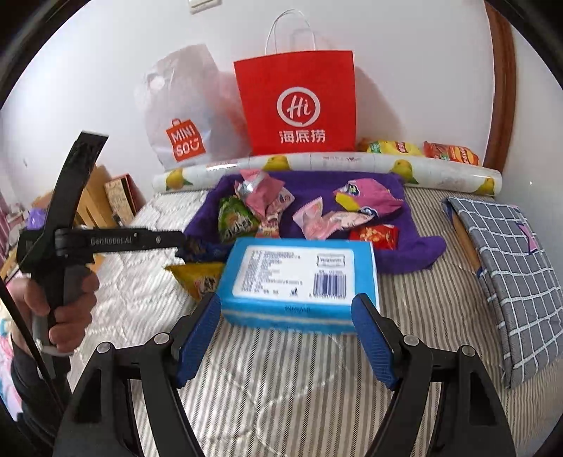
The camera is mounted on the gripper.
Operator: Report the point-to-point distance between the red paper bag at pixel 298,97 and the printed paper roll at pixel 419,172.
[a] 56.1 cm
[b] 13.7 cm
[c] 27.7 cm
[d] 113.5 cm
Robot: [c] 27.7 cm
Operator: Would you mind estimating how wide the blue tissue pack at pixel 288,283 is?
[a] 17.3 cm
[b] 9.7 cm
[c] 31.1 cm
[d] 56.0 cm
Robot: [b] 9.7 cm
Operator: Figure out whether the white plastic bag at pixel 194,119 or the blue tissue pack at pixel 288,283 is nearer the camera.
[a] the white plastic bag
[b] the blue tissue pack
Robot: [b] the blue tissue pack
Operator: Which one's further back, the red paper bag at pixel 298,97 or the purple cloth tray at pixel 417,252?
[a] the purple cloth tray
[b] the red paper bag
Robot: [b] the red paper bag
